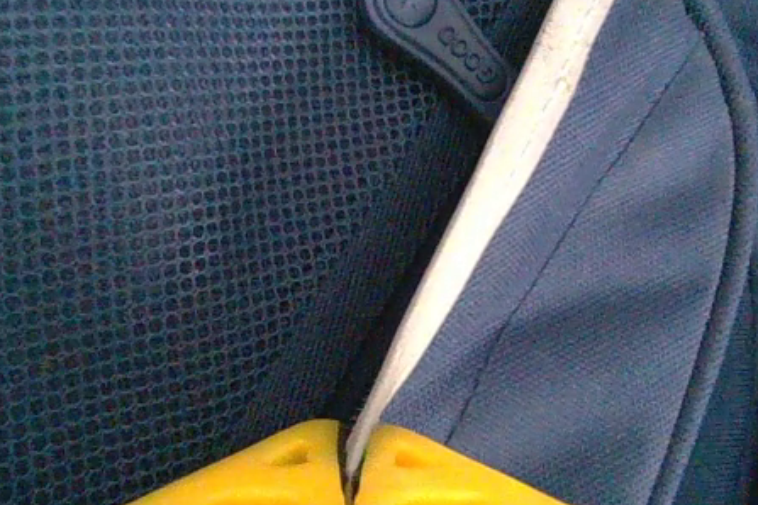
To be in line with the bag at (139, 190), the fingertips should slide 1.4 inches left.
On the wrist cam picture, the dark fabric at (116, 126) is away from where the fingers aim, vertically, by 1.5 inches up.
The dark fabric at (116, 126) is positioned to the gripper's left.
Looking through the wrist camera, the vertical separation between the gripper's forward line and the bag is 1.1 inches up.
